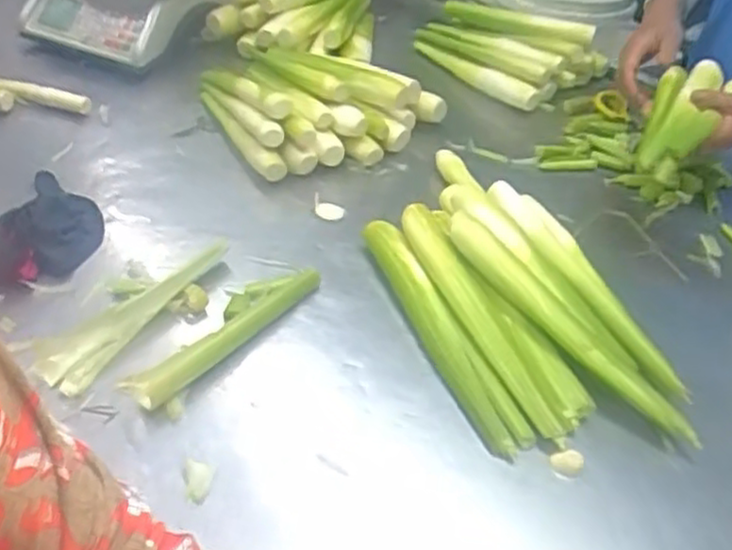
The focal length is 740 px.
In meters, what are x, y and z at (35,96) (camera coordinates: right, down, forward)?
(-0.433, -0.234, 0.949)

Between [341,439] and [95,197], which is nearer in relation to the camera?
[341,439]

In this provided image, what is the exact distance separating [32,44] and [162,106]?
0.275 m

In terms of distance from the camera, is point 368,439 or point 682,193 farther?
point 682,193

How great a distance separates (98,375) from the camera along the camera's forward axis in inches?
25.00

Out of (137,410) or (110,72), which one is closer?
(137,410)

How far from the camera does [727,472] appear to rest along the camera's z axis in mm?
648

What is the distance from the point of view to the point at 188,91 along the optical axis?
994 millimetres

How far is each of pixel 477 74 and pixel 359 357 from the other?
602 millimetres

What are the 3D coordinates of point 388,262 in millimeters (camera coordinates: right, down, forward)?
(23, -13, 804)

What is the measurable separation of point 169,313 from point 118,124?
368mm

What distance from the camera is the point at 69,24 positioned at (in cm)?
105.8

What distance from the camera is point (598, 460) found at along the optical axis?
654 millimetres

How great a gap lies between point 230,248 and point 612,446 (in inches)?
16.92

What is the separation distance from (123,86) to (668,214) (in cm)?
73.3

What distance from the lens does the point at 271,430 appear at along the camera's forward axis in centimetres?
63.8

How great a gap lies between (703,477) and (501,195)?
0.364 meters

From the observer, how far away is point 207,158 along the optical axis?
932 mm

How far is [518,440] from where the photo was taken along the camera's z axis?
25.91 inches

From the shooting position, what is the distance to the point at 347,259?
82.1 centimetres

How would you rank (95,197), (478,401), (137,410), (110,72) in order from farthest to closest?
(110,72) > (95,197) > (478,401) > (137,410)

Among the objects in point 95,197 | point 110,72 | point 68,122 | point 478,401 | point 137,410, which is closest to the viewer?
point 137,410

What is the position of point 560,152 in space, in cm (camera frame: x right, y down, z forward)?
(25.9, -16.4, 102.6)
